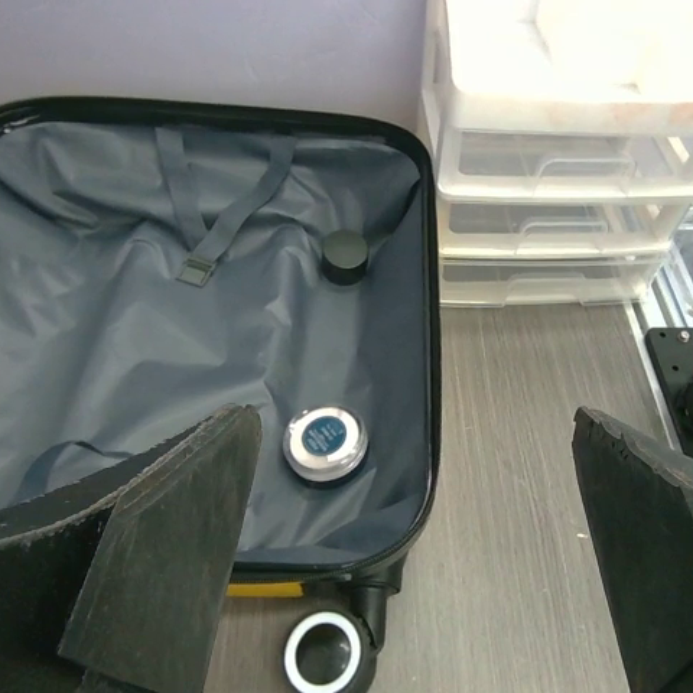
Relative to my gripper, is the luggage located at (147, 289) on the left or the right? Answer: left
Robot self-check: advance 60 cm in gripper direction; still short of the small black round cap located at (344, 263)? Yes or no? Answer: no
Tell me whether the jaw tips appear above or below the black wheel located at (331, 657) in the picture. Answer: above
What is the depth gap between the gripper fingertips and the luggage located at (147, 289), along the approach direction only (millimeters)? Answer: ~291 mm
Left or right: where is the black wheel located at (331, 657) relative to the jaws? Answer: left
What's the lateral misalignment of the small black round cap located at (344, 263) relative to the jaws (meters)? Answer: left by 0.074 m
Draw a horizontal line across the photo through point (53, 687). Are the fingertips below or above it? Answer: above
